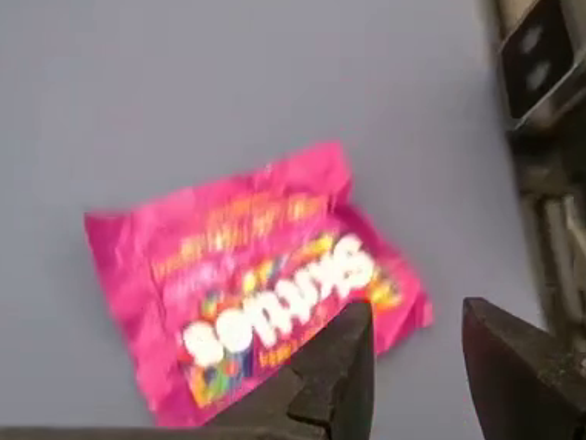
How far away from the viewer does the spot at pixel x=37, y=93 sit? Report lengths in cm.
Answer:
18.9 centimeters from the camera.
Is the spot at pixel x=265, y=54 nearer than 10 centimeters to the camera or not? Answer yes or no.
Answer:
no
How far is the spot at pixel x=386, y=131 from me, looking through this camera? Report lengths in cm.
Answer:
Roughly 20.2 centimeters.
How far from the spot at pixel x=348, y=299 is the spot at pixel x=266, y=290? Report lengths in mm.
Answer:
Roughly 25 millimeters in a straight line.
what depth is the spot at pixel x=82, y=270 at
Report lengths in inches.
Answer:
Estimated at 6.3 inches.
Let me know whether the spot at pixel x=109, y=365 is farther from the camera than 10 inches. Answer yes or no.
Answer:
no
